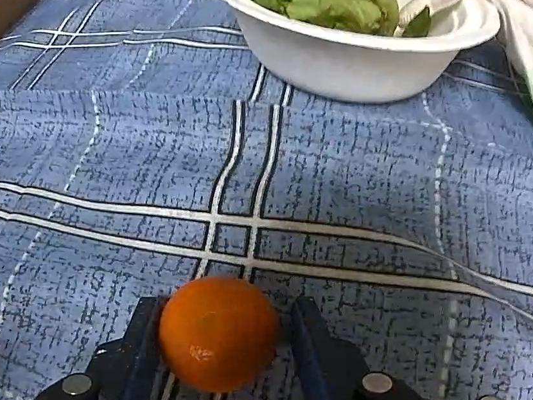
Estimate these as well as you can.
The estimated width of the orange at (219, 324) is 3.2 cm.
The distance between the lens and the orange at (219, 324) is 9.7 cm.
